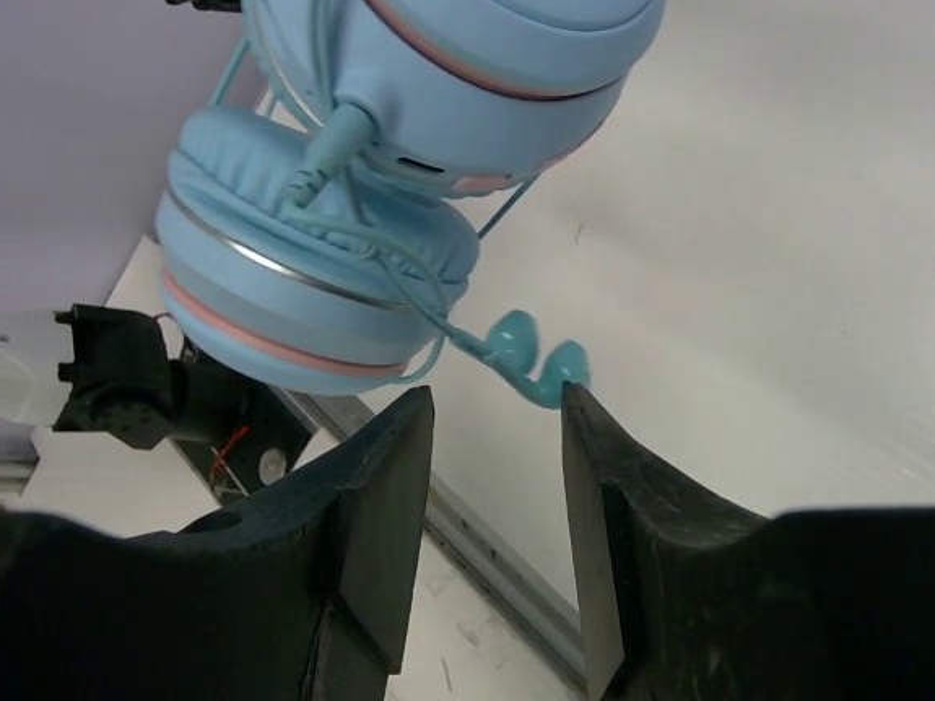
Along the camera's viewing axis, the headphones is 10cm out.
